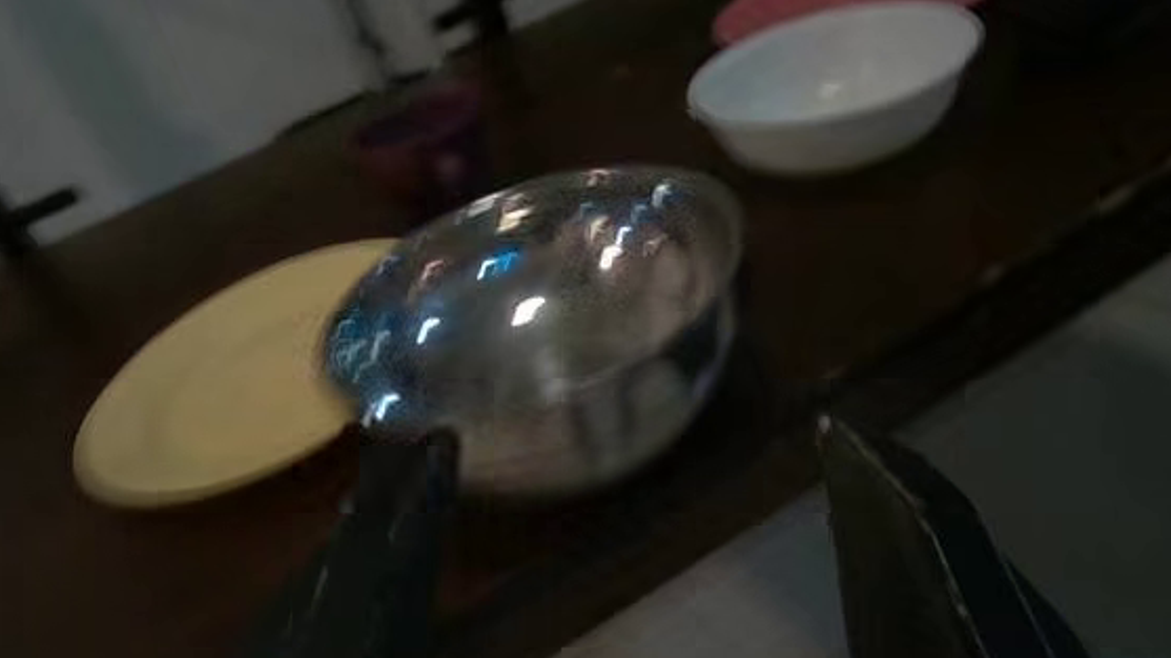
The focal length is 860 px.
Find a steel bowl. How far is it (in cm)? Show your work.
Position in the image: (551, 314)
Edge pixels: (324, 332), (734, 332)
Size in the image = 734 − 324 = 410 px
True size ≈ 18.6 cm
Depth = focal length × true size ÷ size in the image = 860 × 18.6 ÷ 410 = 39.0 cm
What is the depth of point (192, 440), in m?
0.46
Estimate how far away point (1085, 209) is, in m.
0.40
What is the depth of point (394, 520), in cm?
8.3
